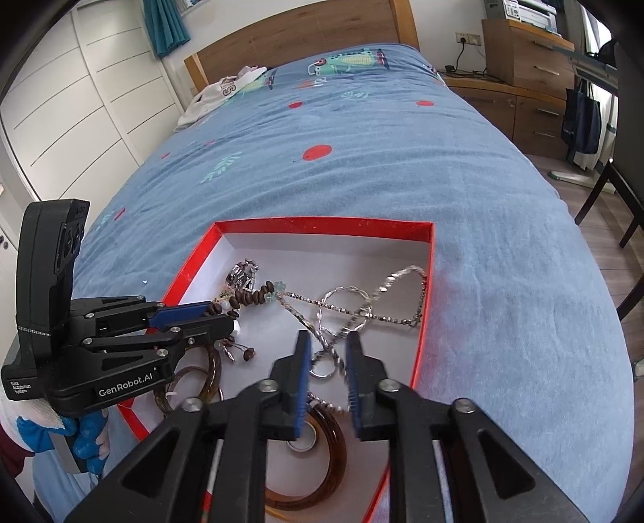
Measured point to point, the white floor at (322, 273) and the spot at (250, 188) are 19.6 cm apart.
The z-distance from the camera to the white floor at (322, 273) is 19.1 cm.
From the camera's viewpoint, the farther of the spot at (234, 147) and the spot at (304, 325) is the spot at (234, 147).
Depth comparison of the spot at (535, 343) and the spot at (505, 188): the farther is the spot at (505, 188).
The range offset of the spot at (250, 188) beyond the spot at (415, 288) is 15.5 cm.
